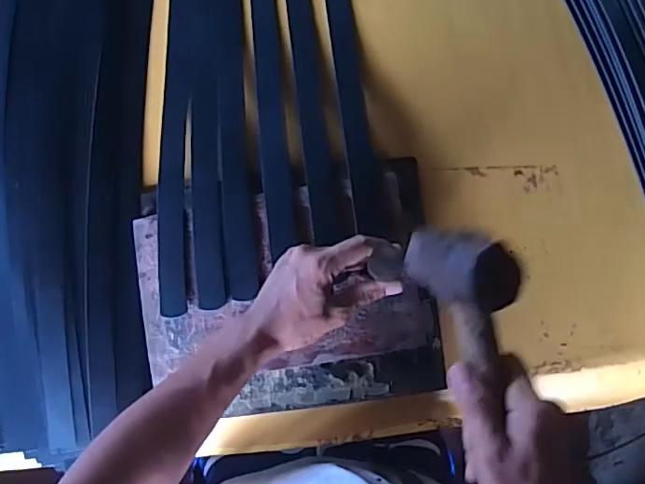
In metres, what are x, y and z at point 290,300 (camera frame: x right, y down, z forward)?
(-0.028, 0.049, 0.484)

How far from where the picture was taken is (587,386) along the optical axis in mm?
577

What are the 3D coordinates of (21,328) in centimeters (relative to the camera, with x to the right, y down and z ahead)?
(-31.9, 7.9, 54.1)

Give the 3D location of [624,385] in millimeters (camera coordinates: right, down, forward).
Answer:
(350, 156, 581)

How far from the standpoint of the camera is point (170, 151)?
0.60 m

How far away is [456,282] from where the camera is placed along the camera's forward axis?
1.109 ft

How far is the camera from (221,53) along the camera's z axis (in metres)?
0.63

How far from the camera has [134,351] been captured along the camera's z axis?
55.6cm

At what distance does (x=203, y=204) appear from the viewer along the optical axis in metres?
0.58

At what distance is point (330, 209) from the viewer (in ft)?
1.89

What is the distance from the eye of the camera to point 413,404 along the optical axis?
1.911 ft

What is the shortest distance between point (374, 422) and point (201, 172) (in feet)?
1.06

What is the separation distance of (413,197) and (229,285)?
210 millimetres

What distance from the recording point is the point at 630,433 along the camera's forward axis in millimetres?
1309

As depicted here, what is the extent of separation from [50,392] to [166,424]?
21.0 cm
